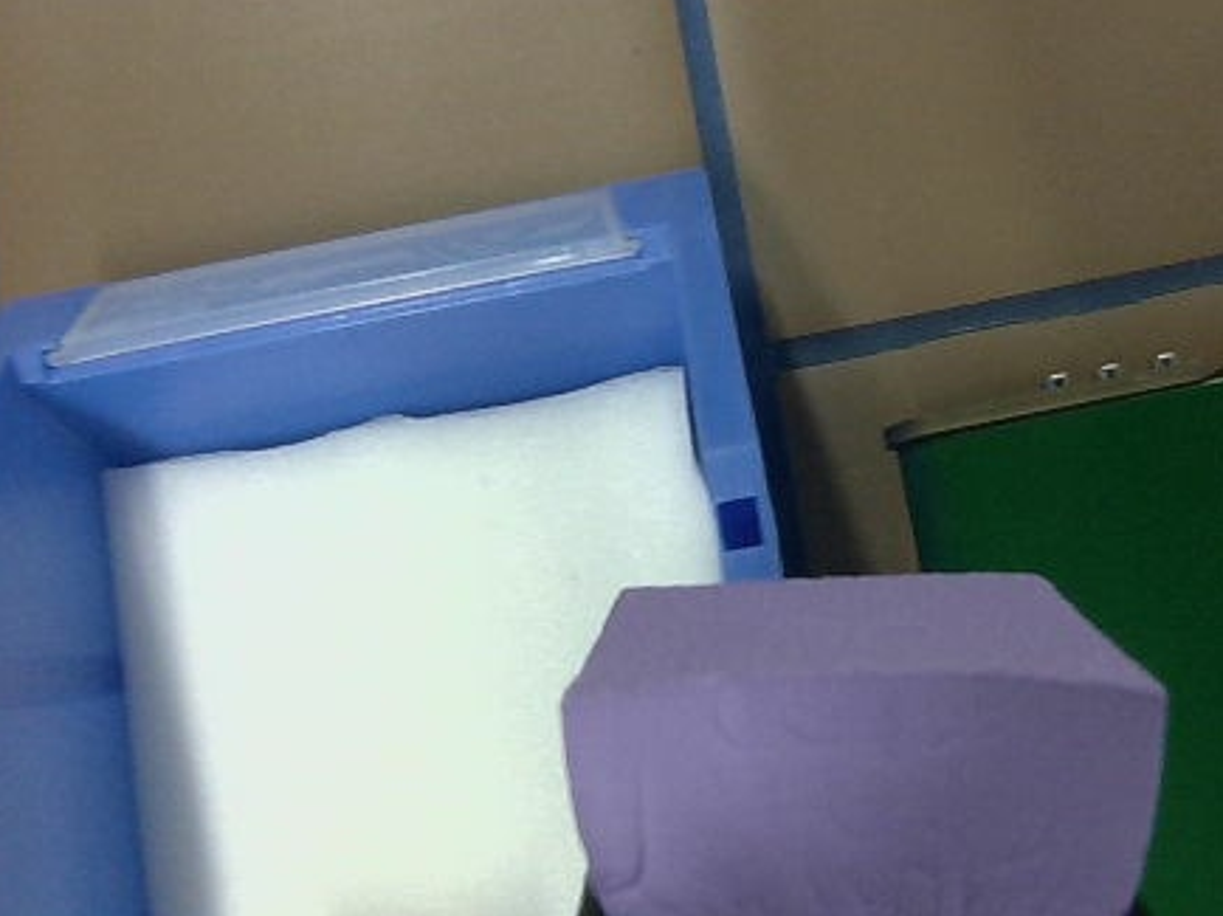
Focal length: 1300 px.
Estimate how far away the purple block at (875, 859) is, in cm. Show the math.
Physical size ~ 5.3 cm
Edge pixels: (590, 859), (1142, 859)
Apparent size = 1142 - 590 = 552 px
Distance = focal length * physical size / apparent size = 1300 * 5.3 / 552 = 12.5 cm
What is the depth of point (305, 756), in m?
0.36
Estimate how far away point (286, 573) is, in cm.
36.7
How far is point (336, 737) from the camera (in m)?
0.36
